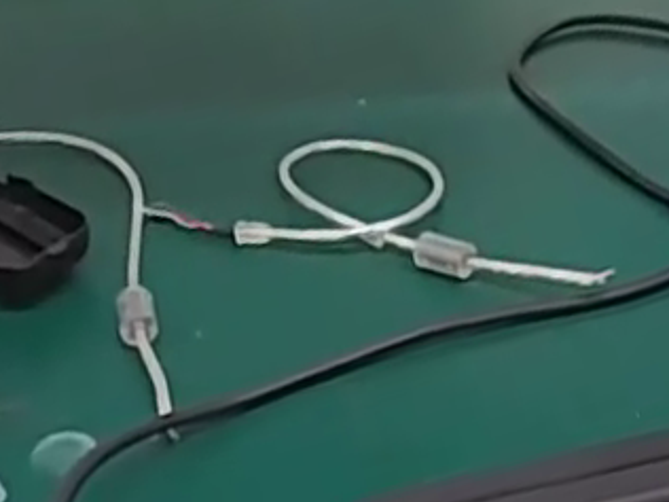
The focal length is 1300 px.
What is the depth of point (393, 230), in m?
0.618
